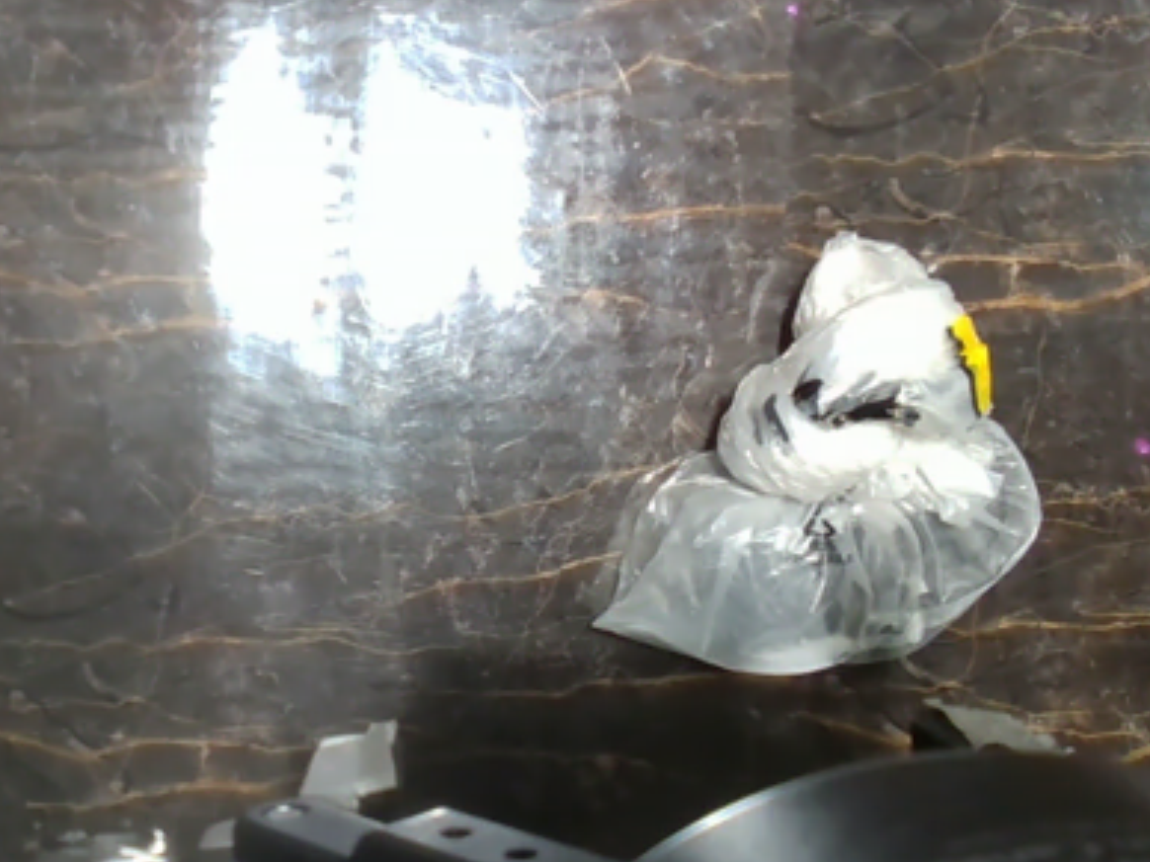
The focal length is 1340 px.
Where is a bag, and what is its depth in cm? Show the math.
Pixel: (834, 472)
Opposite edges: (721, 668), (977, 330)
Apparent size = √((977 - 721)² + (668 - 330)²) = 424 px
Physical size ≈ 12.0 cm
Depth = focal length · physical size / apparent size = 1340 · 12.0 / 424 = 37.9 cm
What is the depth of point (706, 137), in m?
0.420
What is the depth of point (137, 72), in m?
0.420
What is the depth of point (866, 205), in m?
0.420
